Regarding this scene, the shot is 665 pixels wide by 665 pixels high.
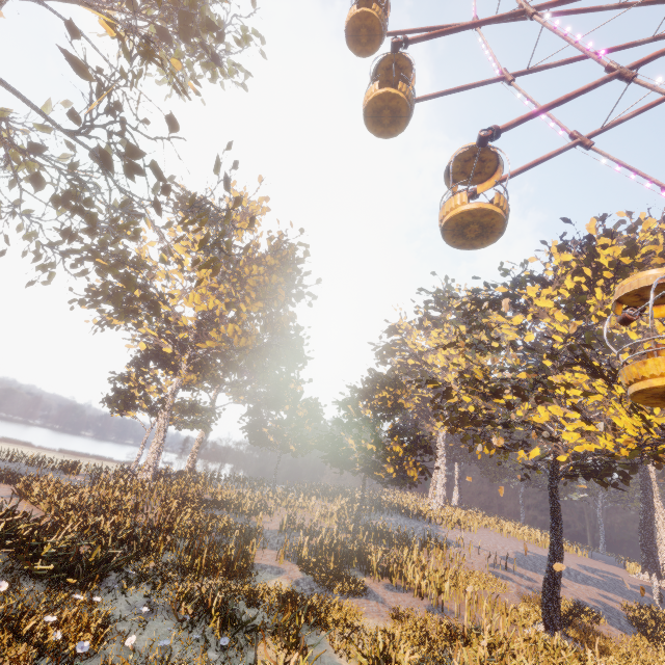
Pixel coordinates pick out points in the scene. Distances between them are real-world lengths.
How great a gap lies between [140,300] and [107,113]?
50.1ft

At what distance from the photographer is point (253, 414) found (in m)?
33.7

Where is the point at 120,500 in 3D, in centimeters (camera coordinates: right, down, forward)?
(-1294, 1022, 2025)

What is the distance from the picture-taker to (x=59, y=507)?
1830 centimetres

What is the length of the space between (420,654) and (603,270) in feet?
60.6

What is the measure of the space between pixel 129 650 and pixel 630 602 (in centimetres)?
2974

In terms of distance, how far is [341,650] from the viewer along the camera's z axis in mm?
10273

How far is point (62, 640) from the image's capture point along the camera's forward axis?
24.8ft

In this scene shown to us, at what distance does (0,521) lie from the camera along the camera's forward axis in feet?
33.4

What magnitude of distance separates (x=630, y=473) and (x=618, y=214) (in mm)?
31464

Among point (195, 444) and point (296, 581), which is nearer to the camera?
point (296, 581)

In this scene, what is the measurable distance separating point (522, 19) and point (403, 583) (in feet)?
91.1

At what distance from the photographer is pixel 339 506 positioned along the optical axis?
3059 cm

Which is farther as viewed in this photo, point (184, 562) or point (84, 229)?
point (84, 229)

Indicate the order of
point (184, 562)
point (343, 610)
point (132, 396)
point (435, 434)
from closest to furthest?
point (343, 610) < point (184, 562) < point (132, 396) < point (435, 434)

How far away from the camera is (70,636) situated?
817 centimetres

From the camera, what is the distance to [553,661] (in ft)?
40.0

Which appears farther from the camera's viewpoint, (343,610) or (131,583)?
(343,610)

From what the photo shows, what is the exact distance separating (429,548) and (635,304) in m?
21.8

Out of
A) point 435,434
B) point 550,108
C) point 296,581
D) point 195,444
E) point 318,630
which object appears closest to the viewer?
point 550,108

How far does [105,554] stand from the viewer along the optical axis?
40.8ft

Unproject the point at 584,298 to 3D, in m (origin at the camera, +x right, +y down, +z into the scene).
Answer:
(13.18, -1.77, 17.39)

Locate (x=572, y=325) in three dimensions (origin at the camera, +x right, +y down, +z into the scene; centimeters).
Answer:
(1004, -28, 1395)
